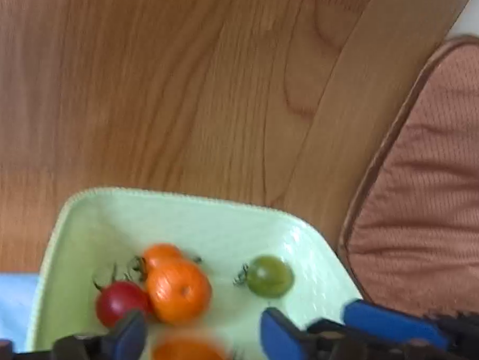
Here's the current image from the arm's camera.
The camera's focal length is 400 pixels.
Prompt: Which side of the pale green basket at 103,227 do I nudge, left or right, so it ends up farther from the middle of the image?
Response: Right

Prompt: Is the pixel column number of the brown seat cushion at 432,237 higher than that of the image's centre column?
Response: Yes

